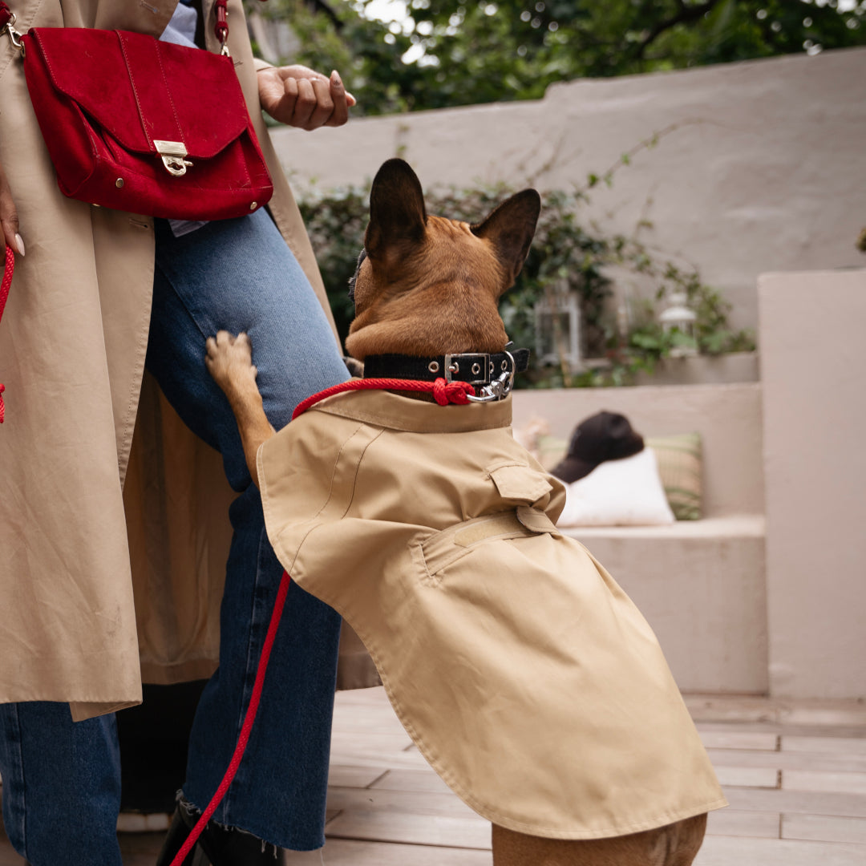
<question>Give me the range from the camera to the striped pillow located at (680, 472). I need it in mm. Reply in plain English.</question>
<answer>The camera is separated from the striped pillow located at (680, 472) by 4239 millimetres.</answer>
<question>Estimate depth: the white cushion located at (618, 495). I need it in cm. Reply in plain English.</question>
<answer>From where the picture was taken, the white cushion located at (618, 495) is about 414.5 centimetres away.</answer>
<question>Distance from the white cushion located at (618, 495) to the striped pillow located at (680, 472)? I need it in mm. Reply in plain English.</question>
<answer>The real-world distance between the striped pillow located at (680, 472) and the white cushion located at (618, 495) is approximately 234 millimetres.</answer>
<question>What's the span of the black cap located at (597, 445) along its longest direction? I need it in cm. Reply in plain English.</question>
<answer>Taking its longest dimension, the black cap located at (597, 445) measures about 29.1 centimetres.</answer>
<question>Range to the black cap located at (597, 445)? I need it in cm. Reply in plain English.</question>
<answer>In this image, the depth of the black cap located at (597, 445) is roughly 423.6 centimetres.</answer>
